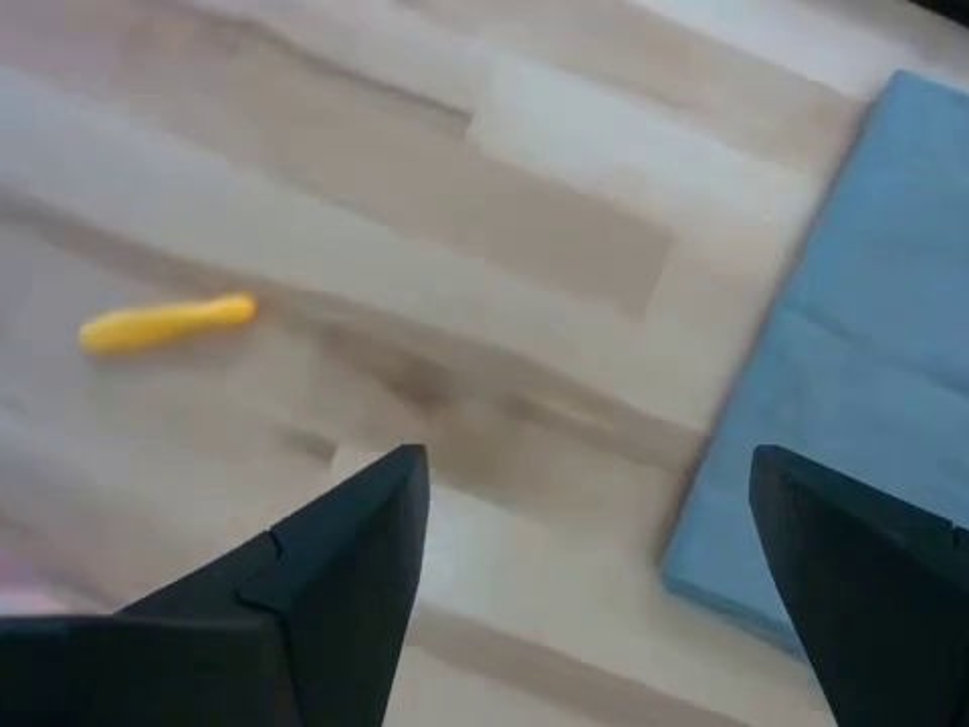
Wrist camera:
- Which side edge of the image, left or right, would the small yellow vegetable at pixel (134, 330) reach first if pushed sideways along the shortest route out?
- Left
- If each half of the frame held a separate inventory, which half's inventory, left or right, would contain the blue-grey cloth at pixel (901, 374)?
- Right
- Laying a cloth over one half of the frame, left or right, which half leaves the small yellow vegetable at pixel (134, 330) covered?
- Left
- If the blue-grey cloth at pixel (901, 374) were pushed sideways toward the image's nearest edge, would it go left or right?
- Right
